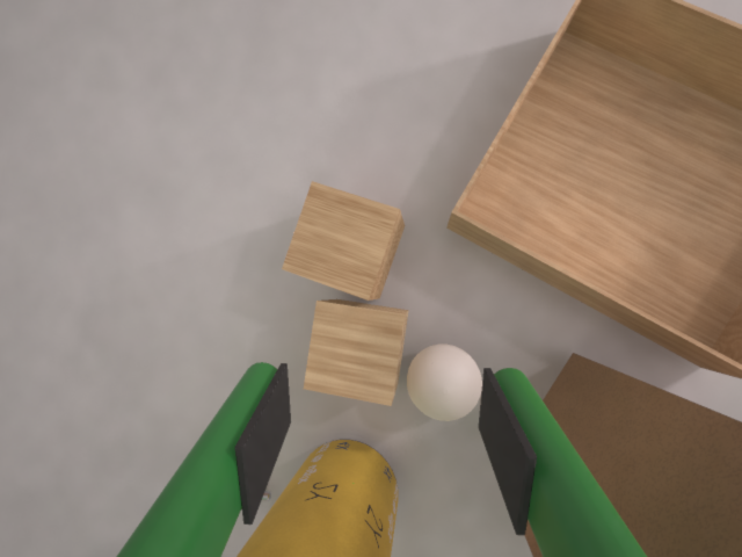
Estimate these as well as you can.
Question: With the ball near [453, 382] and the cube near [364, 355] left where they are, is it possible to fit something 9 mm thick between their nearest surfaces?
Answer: No

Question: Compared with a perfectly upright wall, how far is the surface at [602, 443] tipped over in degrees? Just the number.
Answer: 0

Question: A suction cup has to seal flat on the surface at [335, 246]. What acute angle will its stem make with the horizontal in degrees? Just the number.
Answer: 90

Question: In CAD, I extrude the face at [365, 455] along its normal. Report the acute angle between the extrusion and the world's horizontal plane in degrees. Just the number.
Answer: 0

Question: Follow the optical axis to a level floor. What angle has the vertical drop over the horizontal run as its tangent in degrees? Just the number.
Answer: 82

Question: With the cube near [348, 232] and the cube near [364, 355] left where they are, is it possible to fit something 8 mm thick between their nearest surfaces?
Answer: No

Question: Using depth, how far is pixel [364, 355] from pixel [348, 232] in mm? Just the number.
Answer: 66

